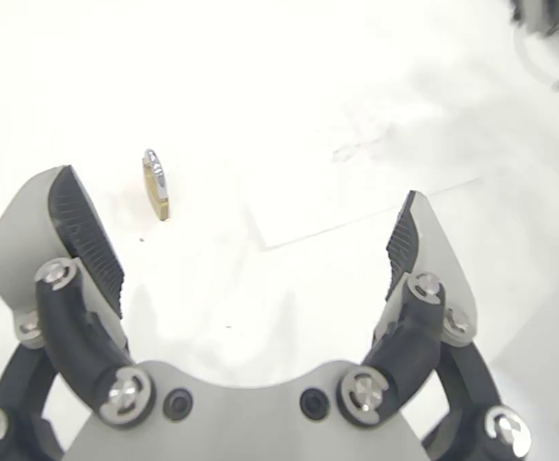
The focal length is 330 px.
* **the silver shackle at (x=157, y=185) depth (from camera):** 244 millimeters.
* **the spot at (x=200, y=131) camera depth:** 300 millimeters.
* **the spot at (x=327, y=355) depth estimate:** 285 millimeters.
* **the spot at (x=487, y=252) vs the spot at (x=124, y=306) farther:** The spot at (x=487, y=252).
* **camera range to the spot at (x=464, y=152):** 405 millimeters.
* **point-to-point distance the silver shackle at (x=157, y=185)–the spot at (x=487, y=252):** 349 millimeters.
